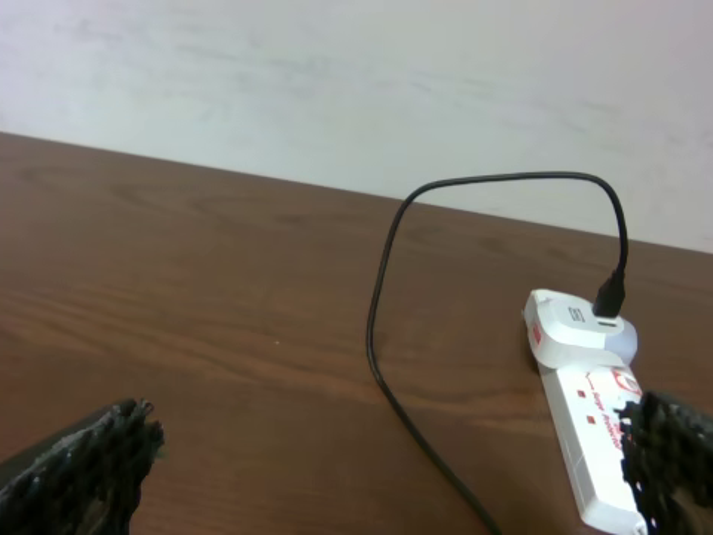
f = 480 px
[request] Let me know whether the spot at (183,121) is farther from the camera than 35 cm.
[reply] yes
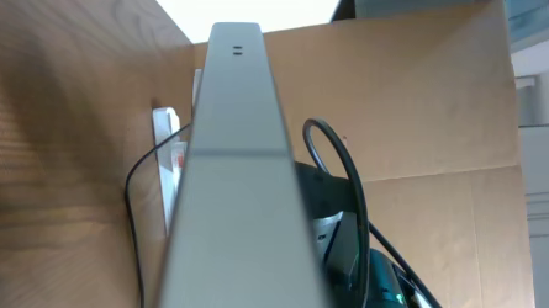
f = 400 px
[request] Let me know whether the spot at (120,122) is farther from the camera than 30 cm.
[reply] yes
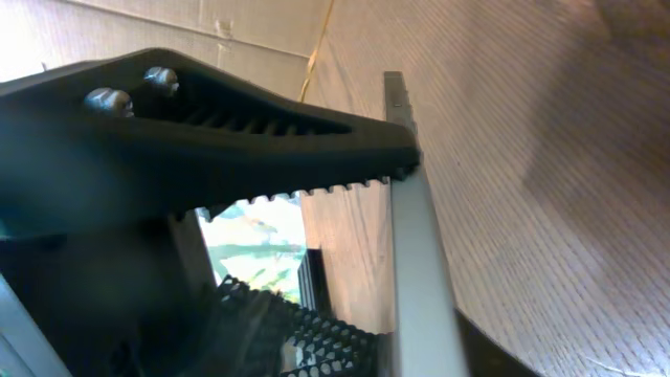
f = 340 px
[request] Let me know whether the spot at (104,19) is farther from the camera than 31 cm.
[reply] yes
